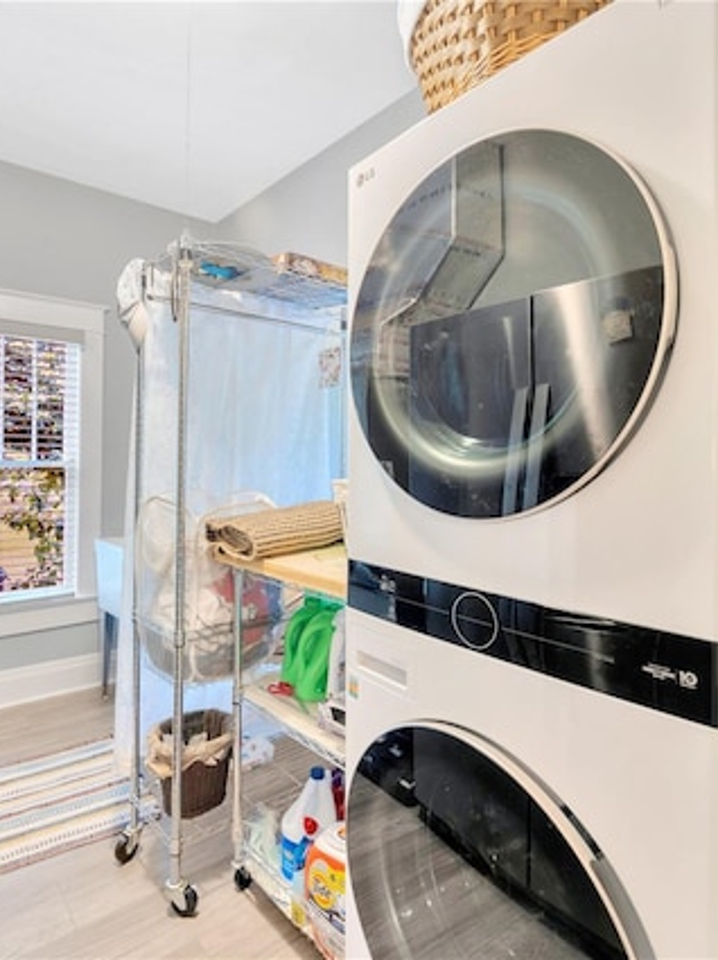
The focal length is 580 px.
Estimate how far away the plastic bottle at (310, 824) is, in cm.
145.4
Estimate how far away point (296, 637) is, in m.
1.49
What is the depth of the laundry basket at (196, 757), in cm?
184.0
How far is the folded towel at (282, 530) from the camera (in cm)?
150.2
